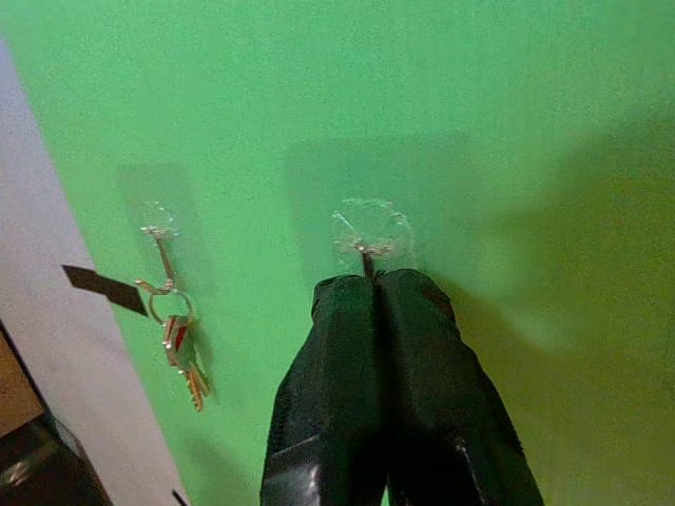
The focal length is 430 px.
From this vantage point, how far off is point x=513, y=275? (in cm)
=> 8.6
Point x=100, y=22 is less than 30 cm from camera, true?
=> yes
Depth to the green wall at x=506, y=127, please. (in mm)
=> 75
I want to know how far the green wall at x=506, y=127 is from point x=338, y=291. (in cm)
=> 4.7
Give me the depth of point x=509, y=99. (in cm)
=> 7.3
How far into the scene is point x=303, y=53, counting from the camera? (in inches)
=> 3.7
